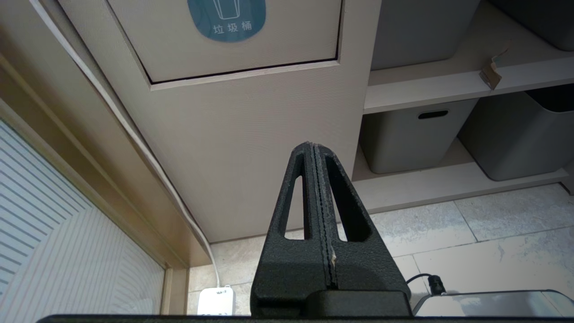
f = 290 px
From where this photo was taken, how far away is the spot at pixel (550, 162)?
85.5 centimetres
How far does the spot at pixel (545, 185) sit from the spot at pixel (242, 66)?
106.2 centimetres
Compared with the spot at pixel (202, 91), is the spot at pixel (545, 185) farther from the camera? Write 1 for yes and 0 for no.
1
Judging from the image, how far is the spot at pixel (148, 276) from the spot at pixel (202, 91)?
45.4 centimetres
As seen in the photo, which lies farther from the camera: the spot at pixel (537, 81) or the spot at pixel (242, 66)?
the spot at pixel (537, 81)
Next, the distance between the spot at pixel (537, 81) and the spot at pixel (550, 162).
41.0 centimetres
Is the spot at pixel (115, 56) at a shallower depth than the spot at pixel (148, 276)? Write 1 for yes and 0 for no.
1
